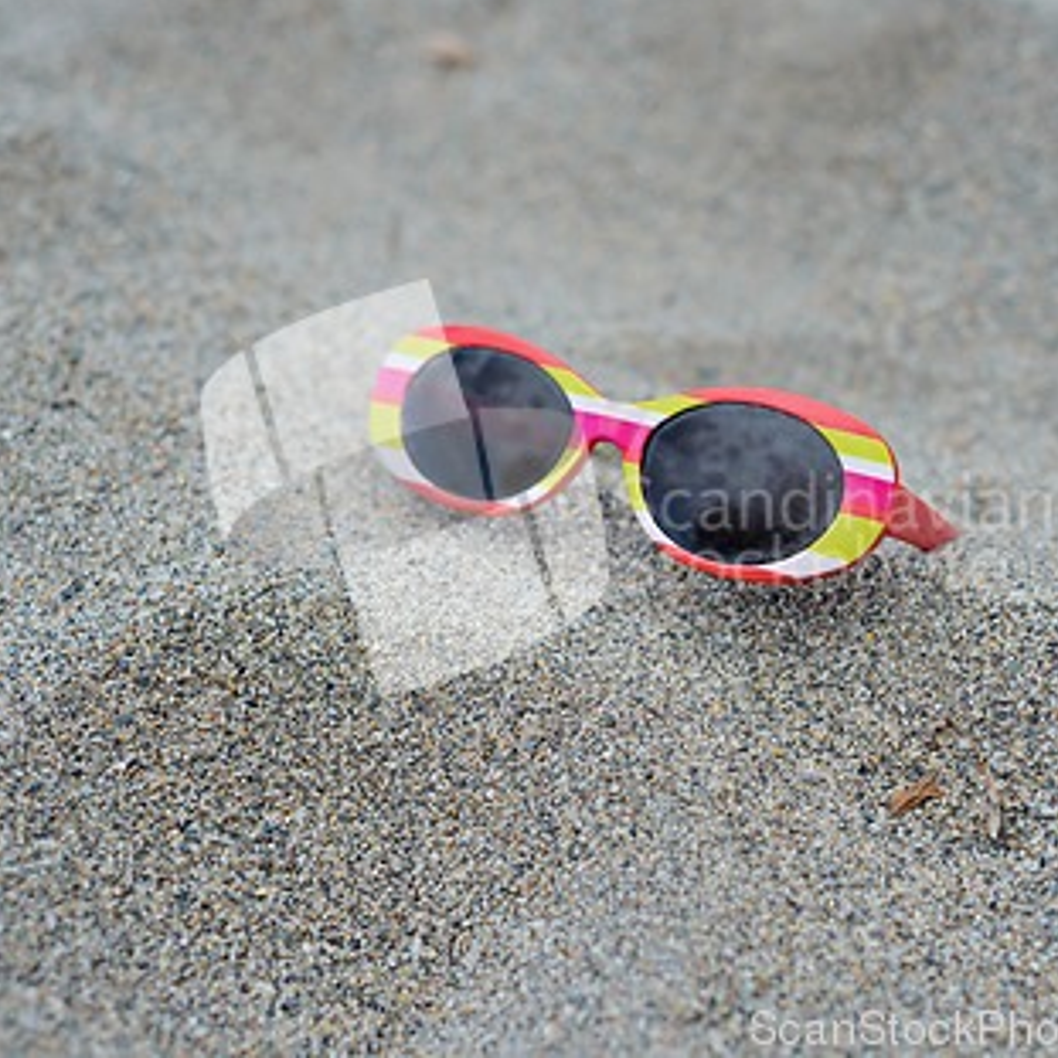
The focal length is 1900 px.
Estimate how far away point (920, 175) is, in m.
0.558
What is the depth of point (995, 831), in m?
0.375
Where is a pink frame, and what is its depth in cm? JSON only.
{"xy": [634, 430], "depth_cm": 42.2}
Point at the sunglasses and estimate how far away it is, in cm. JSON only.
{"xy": [675, 457], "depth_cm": 42.1}
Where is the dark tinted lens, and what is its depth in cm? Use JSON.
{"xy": [739, 481], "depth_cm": 41.7}
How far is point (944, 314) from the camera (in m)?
0.520
